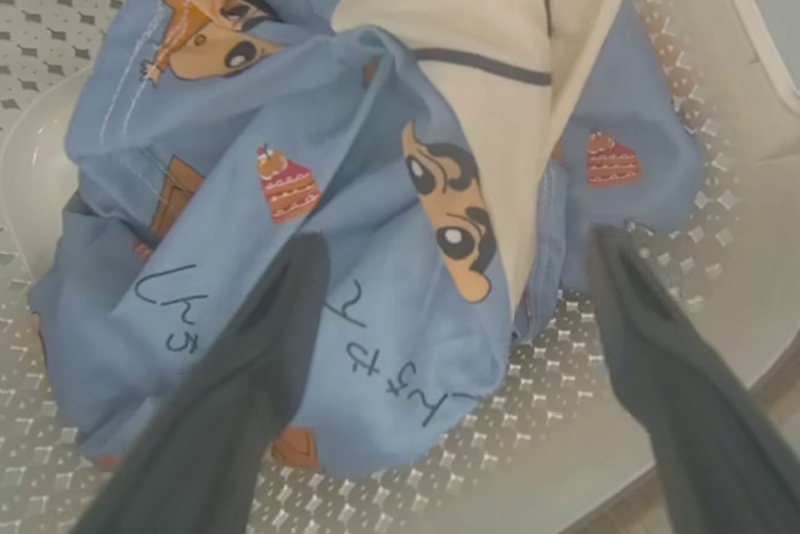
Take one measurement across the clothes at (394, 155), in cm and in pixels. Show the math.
Physical size ≈ 22.0 cm
Opposite edges: (62, 227), (669, 96)
Size in the image = √((669 - 62)² + (227 - 96)²) = 621 px
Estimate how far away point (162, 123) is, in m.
0.156
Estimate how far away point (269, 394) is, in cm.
7.8
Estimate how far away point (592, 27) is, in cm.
13.3
